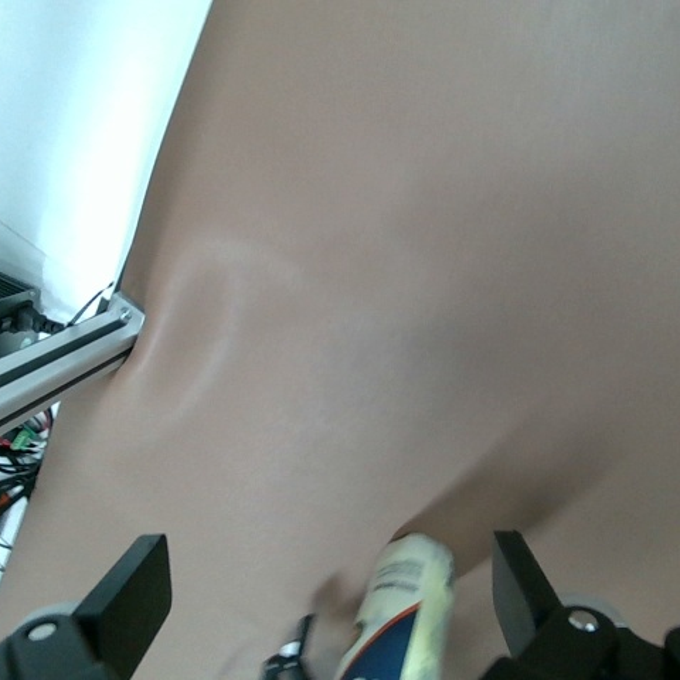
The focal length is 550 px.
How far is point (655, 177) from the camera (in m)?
0.362
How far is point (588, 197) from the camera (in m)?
0.378
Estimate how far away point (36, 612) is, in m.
0.750
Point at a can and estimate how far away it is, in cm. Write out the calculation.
Location: (407, 608)
Edge pixels: (361, 603), (448, 619)
Size in the image = sqrt((448 - 361)^2 + (619 - 603)^2) = 88 px
Physical size ≈ 7.2 cm
Distance = focal length * physical size / size in the image = 550 * 7.2 / 88 = 45.0 cm
